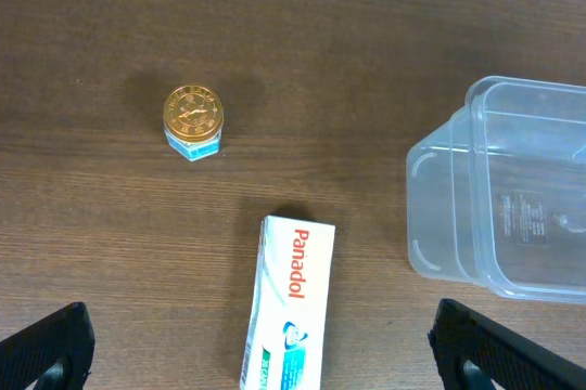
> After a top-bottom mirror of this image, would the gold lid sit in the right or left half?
left
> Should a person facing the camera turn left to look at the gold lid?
no
